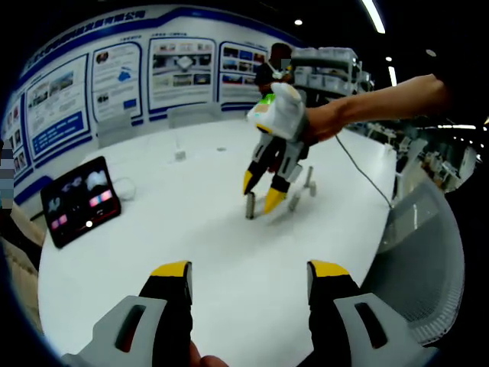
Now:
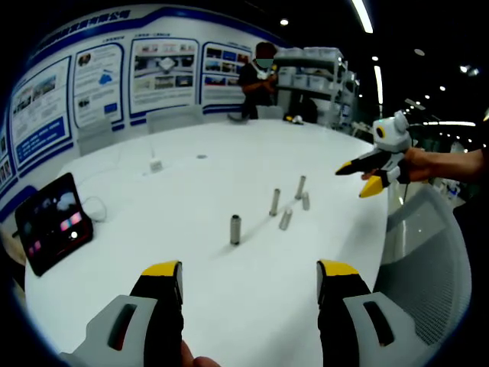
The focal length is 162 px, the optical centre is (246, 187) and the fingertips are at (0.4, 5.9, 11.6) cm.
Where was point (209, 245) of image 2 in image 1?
[226, 226]
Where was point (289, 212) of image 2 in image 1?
[298, 196]
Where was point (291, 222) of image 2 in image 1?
[299, 205]
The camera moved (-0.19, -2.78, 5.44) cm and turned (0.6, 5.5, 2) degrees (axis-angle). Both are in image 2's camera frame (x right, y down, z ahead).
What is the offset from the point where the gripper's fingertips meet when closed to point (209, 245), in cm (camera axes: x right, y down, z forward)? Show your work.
In image 1: (226, 226)
Lens distortion: too large to triangulate
Depth by eye: about 24.2 cm
Right of the camera: about -5.9 cm
Down from the camera: about 9.3 cm
Offset = (right, down, depth) - fingertips = (-5.9, 9.3, 24.2) - (0.4, 5.9, 11.6) = (-6.3, 3.4, 12.6) cm
Between the fingers? no
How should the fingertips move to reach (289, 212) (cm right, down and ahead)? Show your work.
In image 1: (298, 196)
Lens distortion: small
Corrected for the turn = (298, 196) rotated by (-0.6, -5.5, -2) degrees = (282, 196)
Parallax in y = 196 - 212 = -16 px
Pixels from centre = 196 - 187 = 9 px
Depth = (focal length * move down - pixels from centre * move ahead) / parallax = (162 * (-2.78) - 9 * 5.44) / (-16) = (-450.36 - 48.96) / (-16) = -499.32 / (-16) = 31.2 cm
Right of the camera: about 8.5 cm
Down from the camera: about 4.9 cm
Offset = (right, down, depth) - fingertips = (8.5, 4.9, 31.2) - (0.4, 5.9, 11.6) = (8.1, -1.0, 19.6) cm
Between the fingers? no
